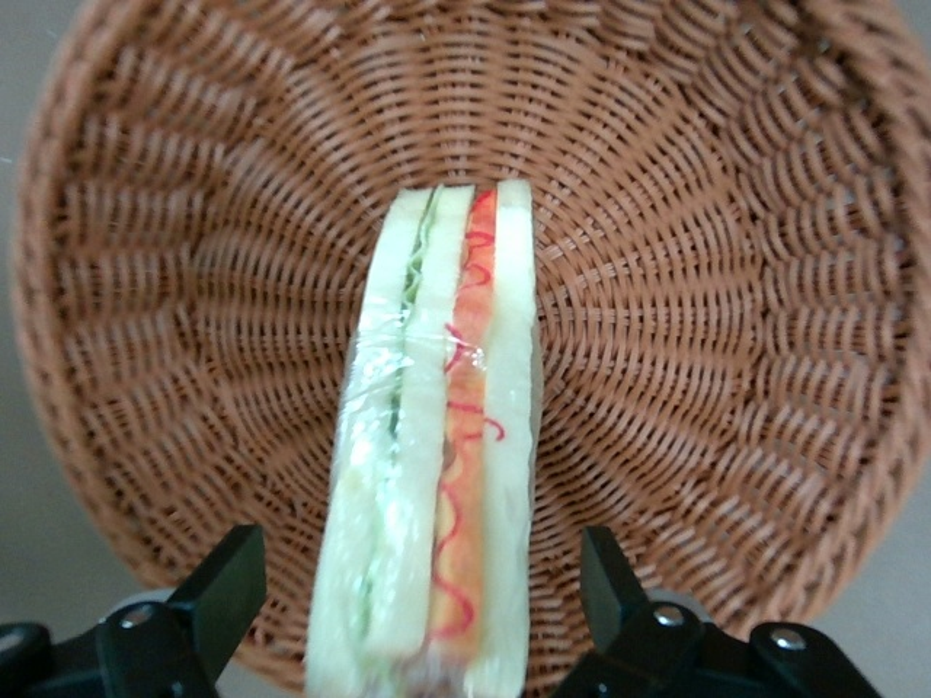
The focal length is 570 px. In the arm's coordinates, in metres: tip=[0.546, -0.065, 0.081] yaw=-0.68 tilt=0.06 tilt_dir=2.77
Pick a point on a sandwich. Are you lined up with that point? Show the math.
Sandwich: at (438, 480)
Spot straight below the gripper: (427, 537)
Offset right in the picture ≈ 0.007 m
Offset up in the picture ≈ 0.028 m
Picture right, in the arm's axes = (cos(yaw), sin(yaw)) = (cos(-0.68), sin(-0.68)) = (0.778, -0.629)
Picture up, in the arm's axes = (-sin(yaw), cos(yaw)) = (0.629, 0.778)
Move = offset right × picture right + offset up × picture up = 0.007 × (0.778, -0.629) + 0.028 × (0.629, 0.778) = (0.023, 0.017) m
Target = tip + move = (0.546, -0.065) + (0.023, 0.017) = (0.569, -0.048) m
Length of the move = √(0.023² + 0.017²) = 0.029 m
Lined up (within 0.02 m)? 0.029 ≥ 0.02, so no
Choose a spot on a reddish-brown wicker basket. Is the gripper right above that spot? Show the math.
Reddish-brown wicker basket: at (698, 291)
Spot straight below the gripper: (427, 537)
Offset right in the picture ≈ 0.094 m
Offset up in the picture ≈ 0.066 m
Picture right, in the arm's axes = (cos(yaw), sin(yaw)) = (cos(-0.68), sin(-0.68)) = (0.778, -0.629)
Picture up, in the arm's axes = (-sin(yaw), cos(yaw)) = (0.629, 0.778)
Move = offset right × picture right + offset up × picture up = 0.094 × (0.778, -0.629) + 0.066 × (0.629, 0.778) = (0.115, -0.008) m
Target = tip + move = (0.546, -0.065) + (0.115, -0.008) = (0.661, -0.073) m
Length of the move = √(0.115² + (-0.008)²) = 0.115 m
Lined up (within 0.02 m)? 0.115 ≥ 0.02, so no
